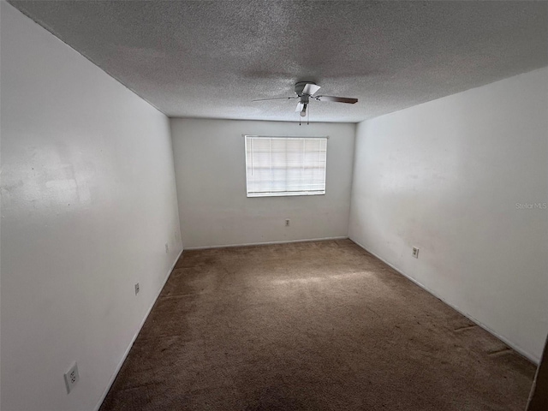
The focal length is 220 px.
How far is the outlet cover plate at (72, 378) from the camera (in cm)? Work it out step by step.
Edges: (76, 362), (67, 393)
True span ≈ 17.8 cm
Apparent span = √((76 - 67)² + (393 - 362)²) = 32 px
Distance = focal length × true span / apparent span = 220 × 17.8 / 32 = 122.4 cm
